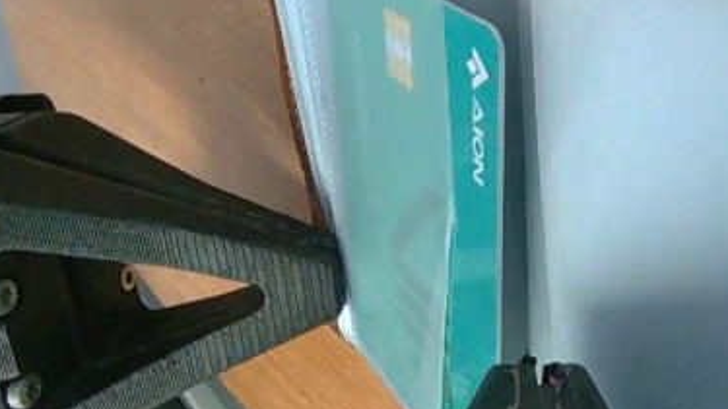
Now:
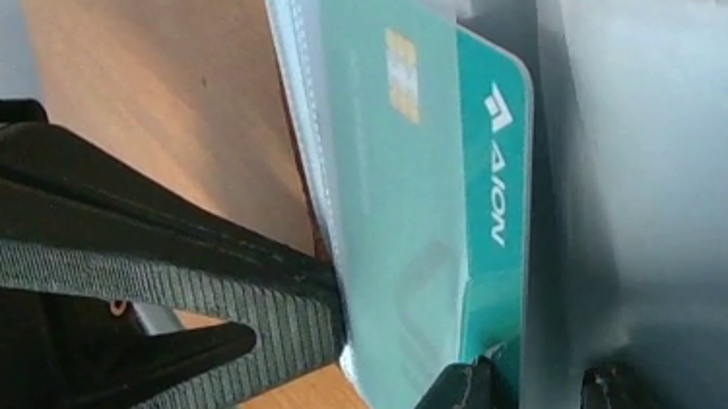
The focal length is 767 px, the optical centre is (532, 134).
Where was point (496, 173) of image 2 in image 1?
[476, 124]
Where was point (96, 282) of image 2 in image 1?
[120, 246]
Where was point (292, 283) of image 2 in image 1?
[297, 247]
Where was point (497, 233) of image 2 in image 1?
[478, 175]
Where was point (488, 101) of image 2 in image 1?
[469, 63]
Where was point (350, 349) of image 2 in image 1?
[349, 308]
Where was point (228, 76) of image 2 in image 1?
[225, 71]
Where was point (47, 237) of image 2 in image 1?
[75, 207]
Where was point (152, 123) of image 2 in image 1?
[146, 124]
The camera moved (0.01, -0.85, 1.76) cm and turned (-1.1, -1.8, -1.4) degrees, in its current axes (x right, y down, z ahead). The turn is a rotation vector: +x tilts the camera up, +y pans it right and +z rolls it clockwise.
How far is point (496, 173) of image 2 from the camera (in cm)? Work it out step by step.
Match in image 1: (476, 124)
Lens distortion: small
Corrected for the turn = (476, 124) rotated by (1.1, 1.8, 1.4) degrees = (501, 108)
Disparity in y = 108 - 173 = -65 px
Pixels from centre = 108 - 134 = -26 px
Depth = (focal length * move down - pixels from centre * move ahead) / disparity = (767 * (-0.85) - (-26) * 1.76) / (-65) = (-651.95 - (-45.76)) / (-65) = -606.19 / (-65) = 9.3 cm
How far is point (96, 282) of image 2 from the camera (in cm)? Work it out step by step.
Match in image 1: (120, 246)
Lens distortion: small
Corrected for the turn = (120, 246) rotated by (1.1, 1.8, 1.4) degrees = (149, 220)
Disparity in y = 220 - 282 = -62 px
Pixels from centre = 220 - 134 = 86 px
Depth = (focal length * move down - pixels from centre * move ahead) / disparity = (767 * (-0.85) - 86 * 1.76) / (-62) = (-651.95 - 151.36) / (-62) = -803.31 / (-62) = 13.0 cm
